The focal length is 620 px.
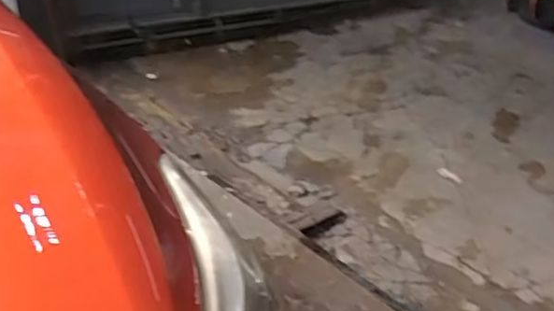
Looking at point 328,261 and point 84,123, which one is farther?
point 328,261

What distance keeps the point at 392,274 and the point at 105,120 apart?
1.45 metres

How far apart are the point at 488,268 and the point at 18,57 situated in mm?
1785

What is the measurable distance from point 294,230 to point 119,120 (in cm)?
136.5

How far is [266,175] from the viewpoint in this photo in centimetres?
269.9

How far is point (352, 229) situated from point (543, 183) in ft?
2.90

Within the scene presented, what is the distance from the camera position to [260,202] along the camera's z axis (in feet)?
8.21

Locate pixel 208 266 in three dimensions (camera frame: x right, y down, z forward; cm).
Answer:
(-9.4, 15.3, 83.2)

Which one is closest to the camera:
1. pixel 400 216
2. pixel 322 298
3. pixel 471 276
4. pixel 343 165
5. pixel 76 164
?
pixel 76 164

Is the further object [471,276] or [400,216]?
[400,216]

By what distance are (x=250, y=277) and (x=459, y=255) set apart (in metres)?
1.61

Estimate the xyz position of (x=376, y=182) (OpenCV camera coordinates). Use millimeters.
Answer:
(416, 120, 2652)

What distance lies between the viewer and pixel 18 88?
97.7 centimetres

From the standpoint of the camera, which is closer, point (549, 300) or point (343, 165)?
point (549, 300)

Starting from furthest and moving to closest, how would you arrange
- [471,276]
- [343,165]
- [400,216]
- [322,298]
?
[343,165] → [400,216] → [471,276] → [322,298]

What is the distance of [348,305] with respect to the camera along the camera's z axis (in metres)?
2.00

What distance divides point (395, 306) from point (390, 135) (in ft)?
3.44

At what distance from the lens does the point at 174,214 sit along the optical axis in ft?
3.00

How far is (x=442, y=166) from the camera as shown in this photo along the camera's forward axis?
2.73 m

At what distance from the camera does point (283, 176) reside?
269.4cm

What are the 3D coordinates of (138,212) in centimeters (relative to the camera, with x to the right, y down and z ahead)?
(-20.0, 8.3, 87.3)

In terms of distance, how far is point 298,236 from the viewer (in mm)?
2287

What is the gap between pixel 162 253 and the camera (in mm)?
869
